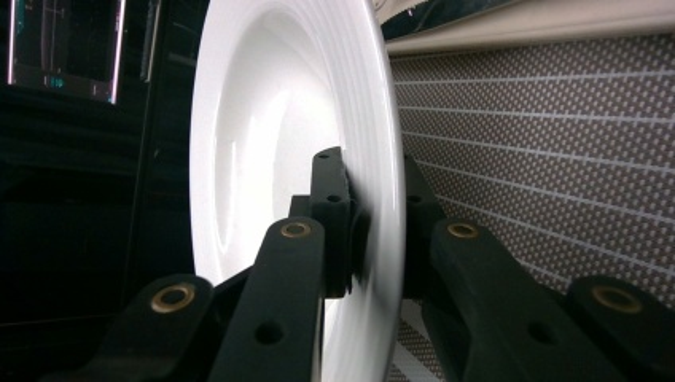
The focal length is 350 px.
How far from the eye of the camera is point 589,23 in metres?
0.10

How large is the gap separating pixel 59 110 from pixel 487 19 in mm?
1960

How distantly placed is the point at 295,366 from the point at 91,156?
6.885ft

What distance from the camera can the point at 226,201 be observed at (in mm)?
216

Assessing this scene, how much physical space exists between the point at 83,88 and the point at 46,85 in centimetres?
12.5

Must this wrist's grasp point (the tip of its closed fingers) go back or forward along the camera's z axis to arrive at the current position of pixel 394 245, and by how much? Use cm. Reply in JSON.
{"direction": "back", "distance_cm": 3.9}

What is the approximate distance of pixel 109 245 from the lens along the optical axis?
159.1cm

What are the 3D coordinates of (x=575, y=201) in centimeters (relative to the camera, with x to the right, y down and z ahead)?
(7.4, 0.3, 10.7)

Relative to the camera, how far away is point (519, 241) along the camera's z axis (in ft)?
0.40

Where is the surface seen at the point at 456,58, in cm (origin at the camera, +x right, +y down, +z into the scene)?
(5.3, -5.9, 15.3)

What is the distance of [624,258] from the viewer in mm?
95

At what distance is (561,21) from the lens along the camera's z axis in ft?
0.37

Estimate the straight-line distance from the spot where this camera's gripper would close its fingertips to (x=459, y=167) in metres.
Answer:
0.06

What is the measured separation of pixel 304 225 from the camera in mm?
78

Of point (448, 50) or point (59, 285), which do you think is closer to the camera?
point (448, 50)

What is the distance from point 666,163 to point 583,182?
0.063 feet

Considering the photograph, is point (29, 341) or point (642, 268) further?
point (29, 341)

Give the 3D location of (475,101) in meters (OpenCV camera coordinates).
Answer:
(0.057, -0.037, 0.142)

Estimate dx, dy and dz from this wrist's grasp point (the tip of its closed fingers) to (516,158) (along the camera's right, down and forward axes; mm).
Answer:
(55, -14, 13)

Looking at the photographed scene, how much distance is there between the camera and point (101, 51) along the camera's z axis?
4.641ft

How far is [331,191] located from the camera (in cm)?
8.8

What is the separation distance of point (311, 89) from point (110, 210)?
1761 mm

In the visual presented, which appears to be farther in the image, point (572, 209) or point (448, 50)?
point (448, 50)

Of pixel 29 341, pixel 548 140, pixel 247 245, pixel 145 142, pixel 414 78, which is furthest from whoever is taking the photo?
pixel 29 341

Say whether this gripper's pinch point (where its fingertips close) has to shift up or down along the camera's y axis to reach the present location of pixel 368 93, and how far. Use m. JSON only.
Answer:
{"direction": "up", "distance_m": 0.024}

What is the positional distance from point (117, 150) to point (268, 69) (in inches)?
77.13

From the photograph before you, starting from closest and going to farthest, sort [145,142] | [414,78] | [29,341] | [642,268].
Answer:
1. [642,268]
2. [414,78]
3. [145,142]
4. [29,341]
